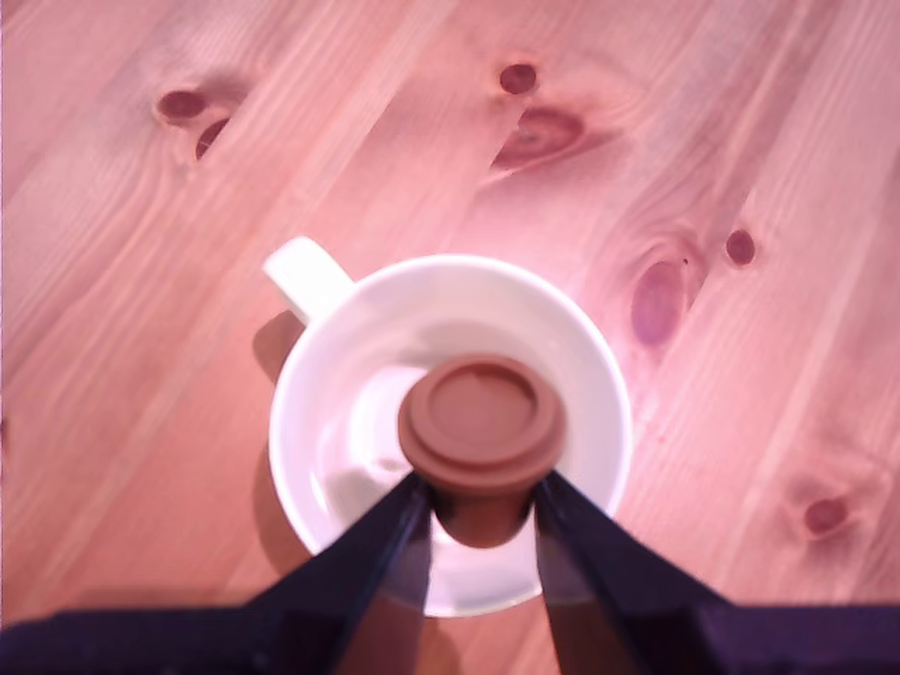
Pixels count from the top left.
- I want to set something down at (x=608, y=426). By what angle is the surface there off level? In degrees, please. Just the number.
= 52
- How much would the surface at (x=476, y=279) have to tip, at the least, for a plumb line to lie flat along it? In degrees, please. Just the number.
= 26
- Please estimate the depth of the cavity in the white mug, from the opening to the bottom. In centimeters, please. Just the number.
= 7
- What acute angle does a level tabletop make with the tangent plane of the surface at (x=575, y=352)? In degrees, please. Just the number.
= 58
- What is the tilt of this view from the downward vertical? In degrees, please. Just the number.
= 13
